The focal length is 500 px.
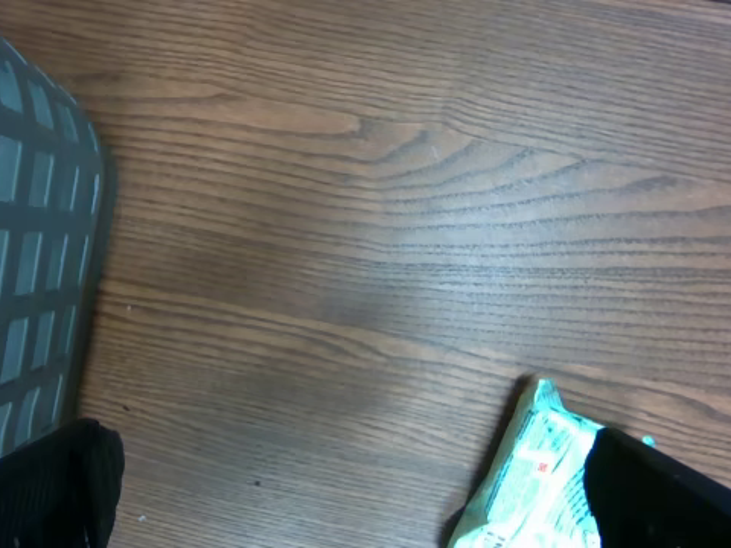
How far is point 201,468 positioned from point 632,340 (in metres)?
0.27

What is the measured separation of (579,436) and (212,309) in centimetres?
21.6

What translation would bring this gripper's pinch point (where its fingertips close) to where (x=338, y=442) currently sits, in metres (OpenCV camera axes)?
(-0.011, 0.067, 0.200)

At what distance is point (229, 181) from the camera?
29.0 centimetres

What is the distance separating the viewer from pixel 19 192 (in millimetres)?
180

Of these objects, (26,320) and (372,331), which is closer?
(26,320)

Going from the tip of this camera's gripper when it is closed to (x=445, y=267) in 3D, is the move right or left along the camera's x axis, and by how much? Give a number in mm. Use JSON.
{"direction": "right", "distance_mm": 51}

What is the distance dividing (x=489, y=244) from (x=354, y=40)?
5.66 inches

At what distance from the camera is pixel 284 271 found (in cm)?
29.2

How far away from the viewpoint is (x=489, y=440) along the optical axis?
0.30 meters

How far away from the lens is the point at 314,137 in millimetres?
290

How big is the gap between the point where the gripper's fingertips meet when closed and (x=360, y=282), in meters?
0.20

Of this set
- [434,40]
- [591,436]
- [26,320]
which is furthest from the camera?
[434,40]

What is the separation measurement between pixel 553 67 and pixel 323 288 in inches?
7.33

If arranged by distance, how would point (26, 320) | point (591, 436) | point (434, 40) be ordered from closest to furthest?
point (26, 320) → point (591, 436) → point (434, 40)

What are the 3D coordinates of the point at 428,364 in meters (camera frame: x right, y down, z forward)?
(0.037, 0.054, 0.295)

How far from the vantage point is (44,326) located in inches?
8.51

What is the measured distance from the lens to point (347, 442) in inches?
11.62

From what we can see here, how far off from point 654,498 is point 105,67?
0.33 m

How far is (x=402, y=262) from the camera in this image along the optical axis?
29.3cm

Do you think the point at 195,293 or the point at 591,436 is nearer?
the point at 591,436

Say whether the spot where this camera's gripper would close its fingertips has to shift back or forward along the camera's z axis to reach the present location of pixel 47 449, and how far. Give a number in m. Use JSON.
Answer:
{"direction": "back", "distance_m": 0.017}

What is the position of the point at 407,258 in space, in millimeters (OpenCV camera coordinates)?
(24, -9, 293)

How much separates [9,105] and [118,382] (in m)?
0.18

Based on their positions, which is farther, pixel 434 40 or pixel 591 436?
pixel 434 40

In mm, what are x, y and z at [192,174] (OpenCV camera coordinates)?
(-103, -59, 290)

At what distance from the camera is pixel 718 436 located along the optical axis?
298 mm
